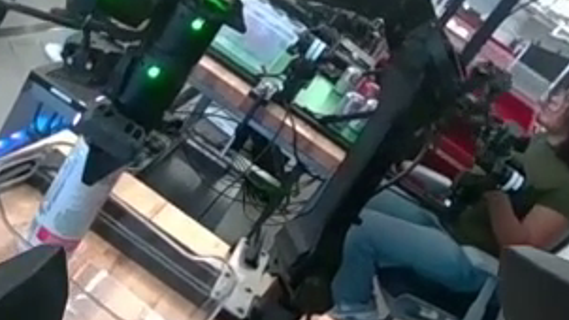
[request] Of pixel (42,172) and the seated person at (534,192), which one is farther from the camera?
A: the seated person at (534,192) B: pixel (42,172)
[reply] A: the seated person at (534,192)
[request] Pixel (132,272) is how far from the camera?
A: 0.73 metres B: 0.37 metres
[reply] A: 0.73 metres
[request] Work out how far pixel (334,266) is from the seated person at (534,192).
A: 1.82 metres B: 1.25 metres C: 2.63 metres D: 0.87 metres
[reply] B: 1.25 metres
